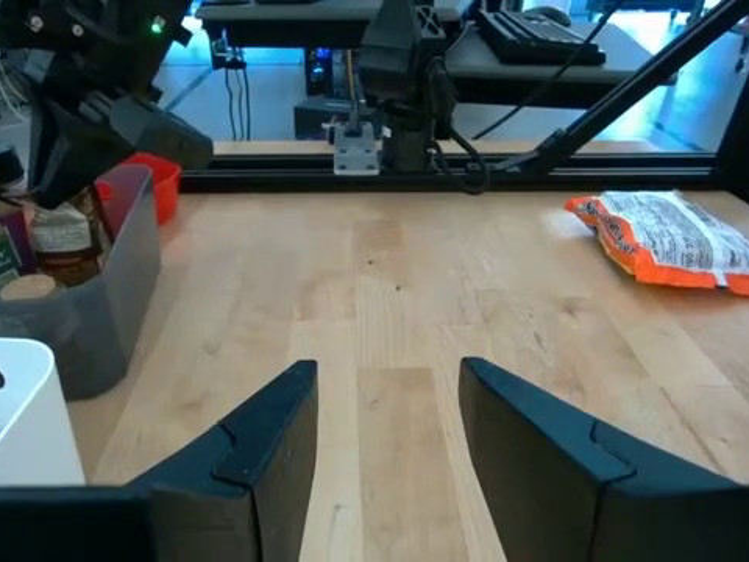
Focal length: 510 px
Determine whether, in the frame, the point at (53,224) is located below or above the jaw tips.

above

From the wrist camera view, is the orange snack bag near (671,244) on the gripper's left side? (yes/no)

no

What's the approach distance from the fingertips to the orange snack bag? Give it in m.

0.286 m

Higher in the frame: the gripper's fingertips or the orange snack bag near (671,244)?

the orange snack bag near (671,244)

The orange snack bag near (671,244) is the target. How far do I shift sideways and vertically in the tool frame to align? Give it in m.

right by 0.251 m; down by 0.048 m

